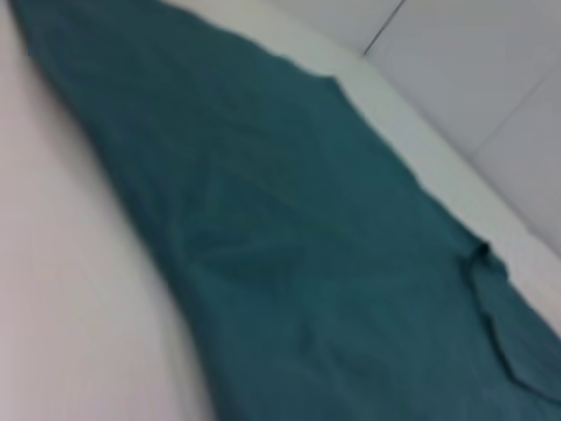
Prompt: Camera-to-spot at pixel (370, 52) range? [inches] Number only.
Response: 49.1

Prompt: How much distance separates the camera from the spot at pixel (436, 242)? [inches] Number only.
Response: 22.7

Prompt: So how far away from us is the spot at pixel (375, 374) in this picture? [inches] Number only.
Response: 13.0

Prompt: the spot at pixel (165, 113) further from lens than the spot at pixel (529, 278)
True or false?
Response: false

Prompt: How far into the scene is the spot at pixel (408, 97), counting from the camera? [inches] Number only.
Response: 45.7

